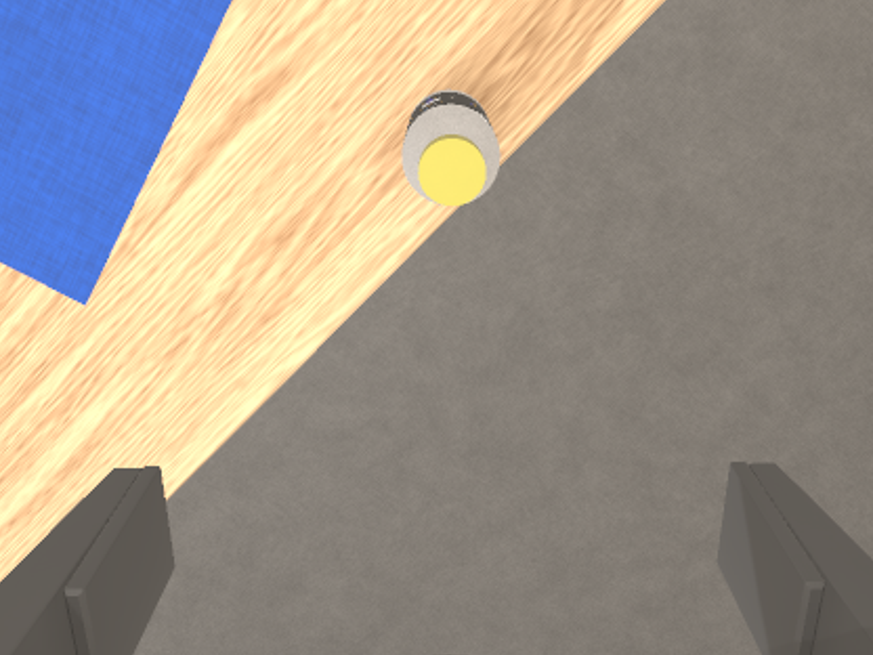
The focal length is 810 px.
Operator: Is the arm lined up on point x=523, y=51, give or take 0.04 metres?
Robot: No
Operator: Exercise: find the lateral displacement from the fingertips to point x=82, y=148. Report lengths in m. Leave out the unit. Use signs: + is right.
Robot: -0.212
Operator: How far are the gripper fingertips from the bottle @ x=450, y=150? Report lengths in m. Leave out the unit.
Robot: 0.265
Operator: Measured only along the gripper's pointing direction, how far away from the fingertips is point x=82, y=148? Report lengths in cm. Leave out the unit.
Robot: 38.9
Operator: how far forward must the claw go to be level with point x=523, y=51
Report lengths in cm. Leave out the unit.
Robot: 39.1
